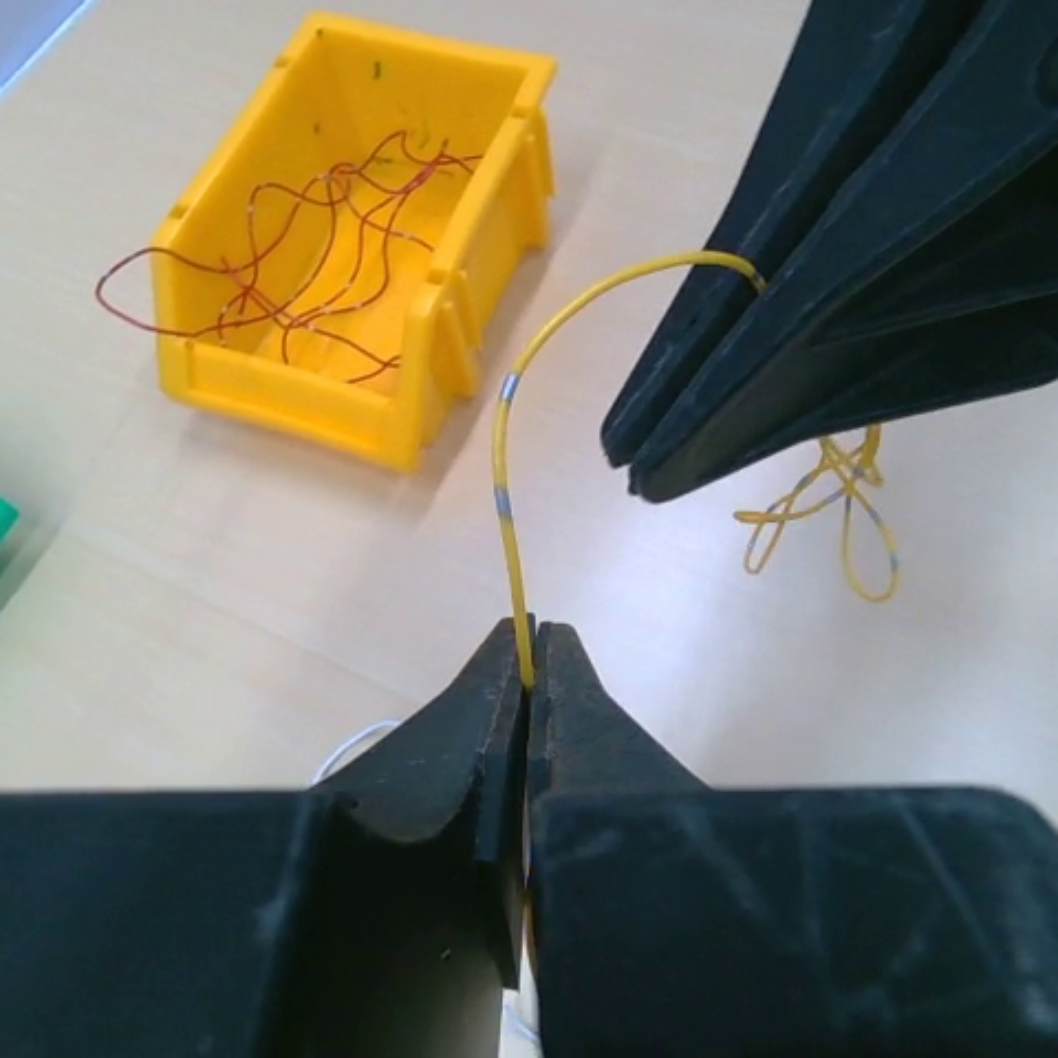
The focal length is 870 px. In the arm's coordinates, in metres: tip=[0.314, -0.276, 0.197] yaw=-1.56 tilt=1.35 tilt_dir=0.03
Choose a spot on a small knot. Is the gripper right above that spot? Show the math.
Small knot: at (829, 494)
Spot straight below the gripper: (597, 810)
Gap right in the picture ≈ 0.098 m
Gap up in the picture ≈ 0.123 m
Picture right, in the arm's axes = (cos(yaw), sin(yaw)) = (cos(-1.56), sin(-1.56)) = (0.011, -1.000)
Picture up, in the arm's axes = (-sin(yaw), cos(yaw)) = (1.000, 0.011)
Move = gap right × picture right + gap up × picture up = 0.098 × (0.011, -1.000) + 0.123 × (1.000, 0.011) = (0.124, -0.097) m
New position = tip + move = (0.314, -0.276) + (0.124, -0.097) = (0.438, -0.373) m
Distance to move = √(0.124² + (-0.097)²) = 0.157 m
Lined up (within 0.02 m)? 0.157 ≥ 0.02, so no
